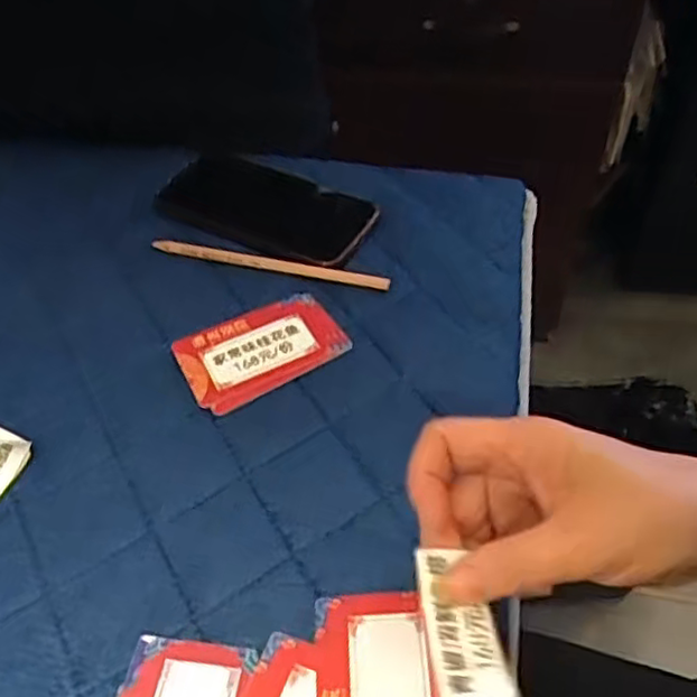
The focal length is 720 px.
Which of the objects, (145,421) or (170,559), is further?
(145,421)

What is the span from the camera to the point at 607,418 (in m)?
1.005

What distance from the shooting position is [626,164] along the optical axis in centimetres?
133.0

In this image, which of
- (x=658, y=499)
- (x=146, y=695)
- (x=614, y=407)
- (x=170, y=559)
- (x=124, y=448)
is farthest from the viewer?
(x=614, y=407)

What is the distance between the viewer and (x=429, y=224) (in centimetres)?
50.7

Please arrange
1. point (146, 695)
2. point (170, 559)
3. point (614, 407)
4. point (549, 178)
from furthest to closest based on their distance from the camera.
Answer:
point (549, 178) > point (614, 407) > point (170, 559) > point (146, 695)

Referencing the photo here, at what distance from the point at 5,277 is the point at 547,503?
0.391 m

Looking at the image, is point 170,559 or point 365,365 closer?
point 170,559

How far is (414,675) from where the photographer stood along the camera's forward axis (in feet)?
0.981

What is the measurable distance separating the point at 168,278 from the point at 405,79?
750 mm

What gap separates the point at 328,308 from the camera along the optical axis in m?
0.447

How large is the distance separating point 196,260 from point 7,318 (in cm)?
12.5

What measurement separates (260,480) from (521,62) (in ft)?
3.010

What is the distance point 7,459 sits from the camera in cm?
37.5

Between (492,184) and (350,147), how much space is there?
2.309 feet

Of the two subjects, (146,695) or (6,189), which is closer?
(146,695)

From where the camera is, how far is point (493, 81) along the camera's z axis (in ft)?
3.692

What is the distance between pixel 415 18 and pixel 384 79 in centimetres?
9.6

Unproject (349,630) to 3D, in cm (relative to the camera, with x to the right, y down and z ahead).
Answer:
(0.0, 12.1, 31.2)

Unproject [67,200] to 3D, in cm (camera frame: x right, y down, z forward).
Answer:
(-20.9, -11.0, 53.9)

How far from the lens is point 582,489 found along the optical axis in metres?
0.270

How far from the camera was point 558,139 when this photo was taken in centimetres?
124.9

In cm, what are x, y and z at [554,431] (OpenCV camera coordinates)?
(8.0, 3.3, 28.2)
